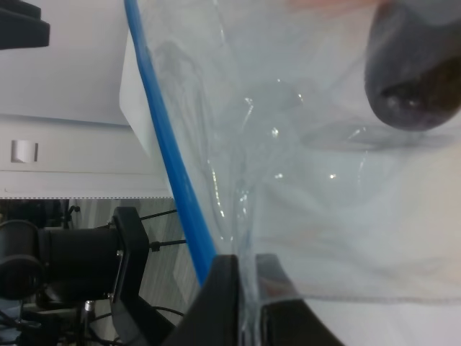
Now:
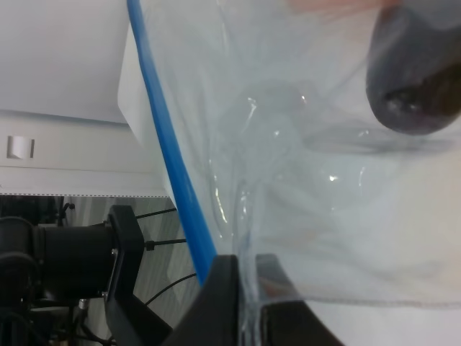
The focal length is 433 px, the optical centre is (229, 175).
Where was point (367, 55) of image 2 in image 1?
[365, 52]
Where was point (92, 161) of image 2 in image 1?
[96, 164]
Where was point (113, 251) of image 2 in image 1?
[118, 253]
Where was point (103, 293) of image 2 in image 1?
[109, 295]
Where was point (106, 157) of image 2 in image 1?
[110, 159]
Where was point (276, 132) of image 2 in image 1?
[274, 131]
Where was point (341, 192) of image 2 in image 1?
[342, 189]
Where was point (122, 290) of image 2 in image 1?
[127, 291]
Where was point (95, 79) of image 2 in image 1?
[96, 82]
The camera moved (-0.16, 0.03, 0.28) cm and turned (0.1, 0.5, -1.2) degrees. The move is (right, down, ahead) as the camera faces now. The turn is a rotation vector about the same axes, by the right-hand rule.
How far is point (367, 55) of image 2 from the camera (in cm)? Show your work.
In image 1: (365, 52)
Lens distortion: small
Corrected for the turn = (365, 52) rotated by (-0.1, -0.5, 1.2) degrees = (363, 56)
Disparity in x = 363 − 367 = -4 px, too small to triangulate
Depth by eye ≈ 29.6 cm
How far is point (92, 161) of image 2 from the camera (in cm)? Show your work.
In image 1: (96, 164)
Lens distortion: small
Corrected for the turn = (96, 164) rotated by (-0.1, -0.5, 1.2) degrees = (92, 162)
Disparity in y = 162 − 161 = 1 px, too small to triangulate
Depth by eye ≈ 152.5 cm
